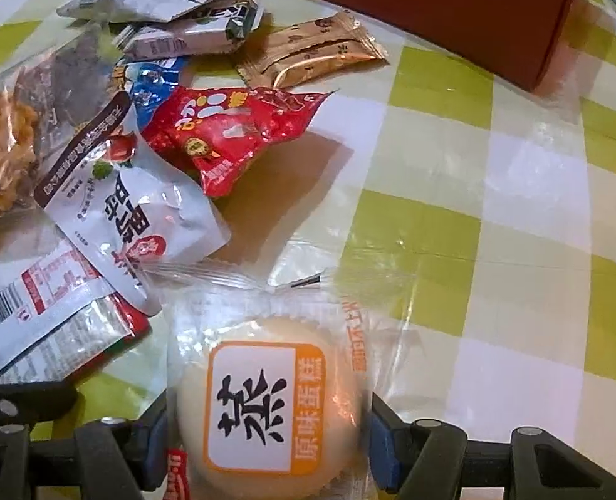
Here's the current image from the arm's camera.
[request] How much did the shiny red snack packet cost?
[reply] I can't tell from the photo what the red packet cost.
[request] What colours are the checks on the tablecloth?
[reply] The tablecloth has green and white checks.
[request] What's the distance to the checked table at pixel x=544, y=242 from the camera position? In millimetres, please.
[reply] 187 millimeters
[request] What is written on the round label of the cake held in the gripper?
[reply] The label on the cake isn't round; it is squarish with an orange border and has Chinese characters on it.
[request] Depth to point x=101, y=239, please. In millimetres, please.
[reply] 185 millimeters
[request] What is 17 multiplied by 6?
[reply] It's 102.
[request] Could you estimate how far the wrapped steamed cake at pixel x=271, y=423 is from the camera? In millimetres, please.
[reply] 107 millimeters
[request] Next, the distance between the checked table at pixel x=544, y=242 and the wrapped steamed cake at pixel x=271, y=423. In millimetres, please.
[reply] 146 millimeters
